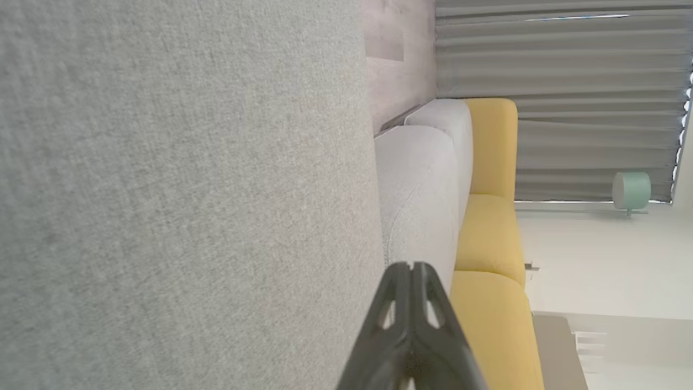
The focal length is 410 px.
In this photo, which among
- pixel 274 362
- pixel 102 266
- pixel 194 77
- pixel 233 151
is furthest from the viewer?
pixel 274 362

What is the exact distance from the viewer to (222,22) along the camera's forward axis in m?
0.195

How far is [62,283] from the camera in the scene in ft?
0.421

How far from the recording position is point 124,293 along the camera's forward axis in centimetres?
14.6

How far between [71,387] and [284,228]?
130mm

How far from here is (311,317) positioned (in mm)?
274

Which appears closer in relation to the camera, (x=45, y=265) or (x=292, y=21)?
(x=45, y=265)

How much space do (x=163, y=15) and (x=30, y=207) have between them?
82 mm

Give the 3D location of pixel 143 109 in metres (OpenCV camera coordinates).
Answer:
(-0.069, -0.029, 0.155)

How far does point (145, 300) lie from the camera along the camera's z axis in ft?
0.506

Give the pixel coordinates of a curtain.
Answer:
[568, 48]

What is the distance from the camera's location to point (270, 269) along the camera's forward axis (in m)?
0.228

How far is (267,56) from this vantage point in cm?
22.8

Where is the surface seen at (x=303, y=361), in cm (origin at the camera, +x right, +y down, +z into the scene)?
(-2.8, 10.8, 26.2)

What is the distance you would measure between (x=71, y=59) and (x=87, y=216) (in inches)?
1.80

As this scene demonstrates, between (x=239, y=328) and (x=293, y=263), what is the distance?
0.058m

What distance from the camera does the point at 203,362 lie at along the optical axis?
0.590 feet

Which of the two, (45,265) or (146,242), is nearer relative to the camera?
(45,265)
